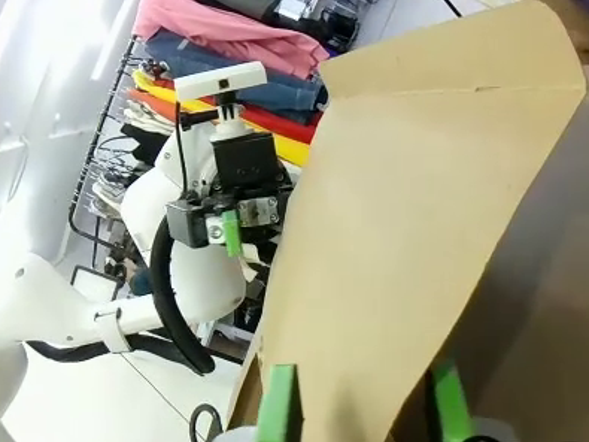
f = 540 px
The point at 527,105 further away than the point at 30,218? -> No.
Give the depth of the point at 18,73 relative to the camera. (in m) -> 3.37 m.
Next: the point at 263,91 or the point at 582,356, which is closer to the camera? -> The point at 582,356.
